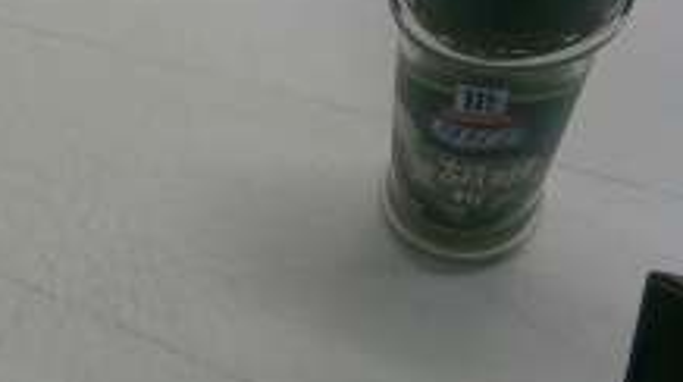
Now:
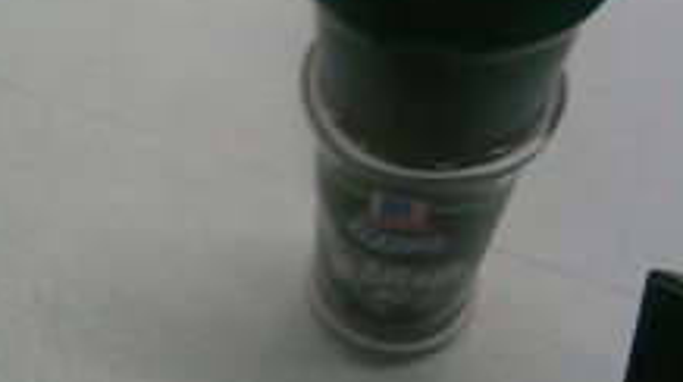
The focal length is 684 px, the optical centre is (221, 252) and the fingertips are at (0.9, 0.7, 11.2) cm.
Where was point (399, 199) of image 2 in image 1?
[482, 89]
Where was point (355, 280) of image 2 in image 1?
[433, 183]
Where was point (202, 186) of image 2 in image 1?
[273, 122]
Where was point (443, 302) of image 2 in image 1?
[516, 202]
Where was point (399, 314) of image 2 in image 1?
[475, 216]
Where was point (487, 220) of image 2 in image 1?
[562, 111]
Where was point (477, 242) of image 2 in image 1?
[551, 135]
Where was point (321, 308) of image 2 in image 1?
[395, 223]
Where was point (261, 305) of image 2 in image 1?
[337, 226]
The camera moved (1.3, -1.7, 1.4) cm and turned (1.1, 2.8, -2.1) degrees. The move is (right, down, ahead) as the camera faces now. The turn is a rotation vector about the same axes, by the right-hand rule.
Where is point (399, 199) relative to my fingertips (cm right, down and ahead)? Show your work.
Same point in image 1: (482, 89)
Lens distortion: small
Without the rotation = (482, 89) rotated by (-1.1, -2.8, 2.1) degrees = (449, 114)
Disparity in y = 114 - 199 = -85 px
Pixels from centre = 114 - 252 = -138 px
Depth = (focal length * move down - pixels from centre * move ahead) / disparity = (684 * (-1.7) - (-138) * 1.4) / (-85) = (-1162.8 - (-193.2)) / (-85) = -969.6 / (-85) = 11.4 cm
Right of the camera = (x - centre x) * depth / focal length = (399 - 221) * 11.4 / 684 = 3.0 cm
Down from the camera = (y - centre y) * depth / focal length = (199 - 252) * 11.4 / 684 = -0.9 cm
Offset = (right, down, depth) - fingertips = (3.0, -0.9, 11.4) - (0.9, 0.7, 11.2) = (2.1, -1.6, 0.2) cm
Would the fingertips close on that exact spot? maybe
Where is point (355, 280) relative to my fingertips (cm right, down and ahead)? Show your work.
Same point in image 1: (433, 183)
Lens distortion: small
Without the rotation = (433, 183) rotated by (-1.1, -2.8, 2.1) degrees = (399, 204)
Disparity in y = 204 - 280 = -76 px
Pixels from centre = 204 - 252 = -48 px
Depth = (focal length * move down - pixels from centre * move ahead) / disparity = (684 * (-1.7) - (-48) * 1.4) / (-76) = (-1162.8 - (-67.2)) / (-76) = -1095.6 / (-76) = 14.4 cm
Right of the camera = (x - centre x) * depth / focal length = (355 - 221) * 14.4 / 684 = 2.8 cm
Down from the camera = (y - centre y) * depth / focal length = (280 - 252) * 14.4 / 684 = 0.6 cm
Offset = (right, down, depth) - fingertips = (2.8, 0.6, 14.4) - (0.9, 0.7, 11.2) = (1.9, -0.1, 3.2) cm
Would the fingertips close on that exact spot? no
